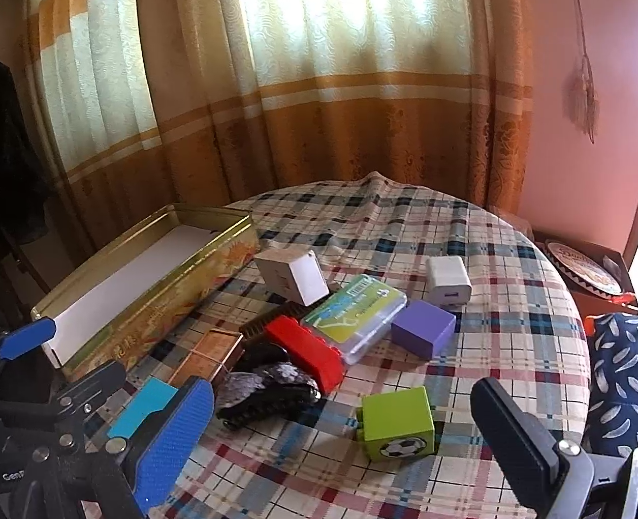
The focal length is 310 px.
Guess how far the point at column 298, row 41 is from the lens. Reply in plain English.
I'd say 64.0 cm.

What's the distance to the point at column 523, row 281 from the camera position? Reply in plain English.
It's roughly 25.2 cm from the lens.

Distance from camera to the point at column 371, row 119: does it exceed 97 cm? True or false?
False.

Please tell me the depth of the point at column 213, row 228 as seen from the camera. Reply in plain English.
44.1 cm from the camera.

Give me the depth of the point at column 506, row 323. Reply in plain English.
The camera is 21.9 cm from the point at column 506, row 323.

